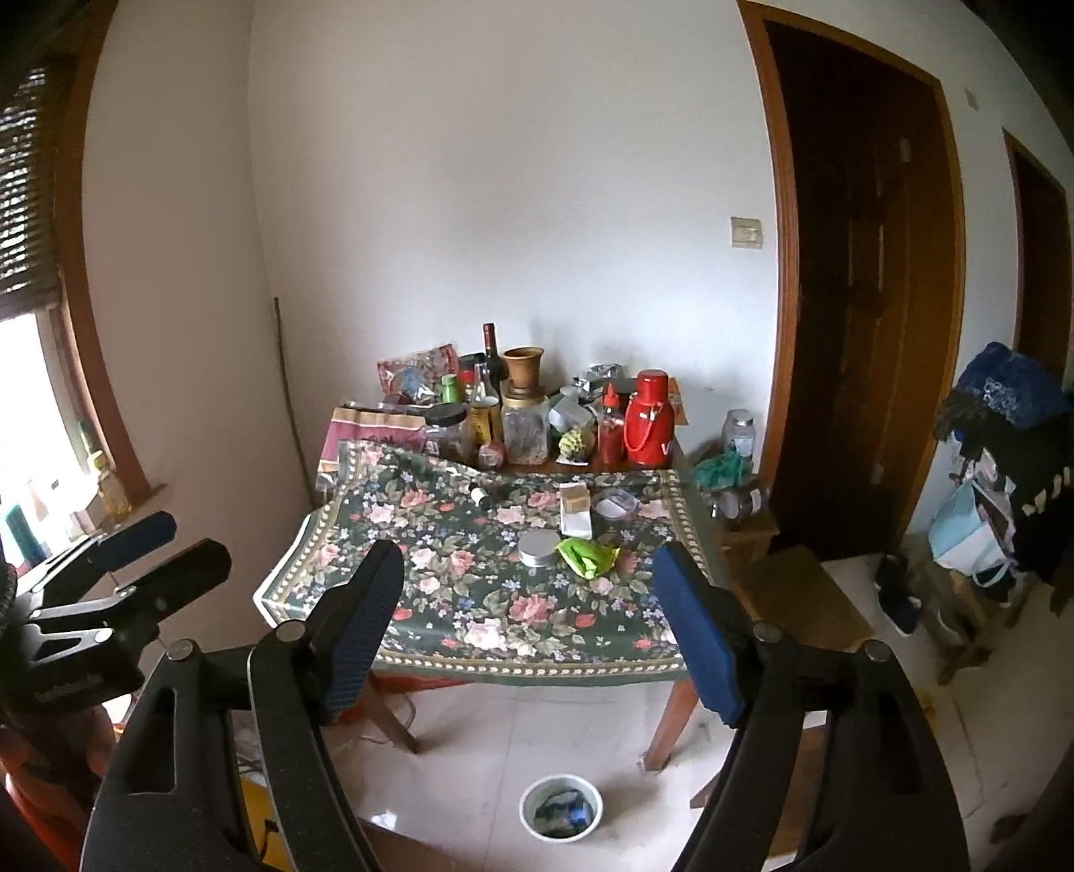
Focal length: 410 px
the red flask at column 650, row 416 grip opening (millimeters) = 99
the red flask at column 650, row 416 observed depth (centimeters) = 77
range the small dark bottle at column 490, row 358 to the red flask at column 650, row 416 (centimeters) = 39
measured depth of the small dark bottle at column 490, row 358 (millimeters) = 937
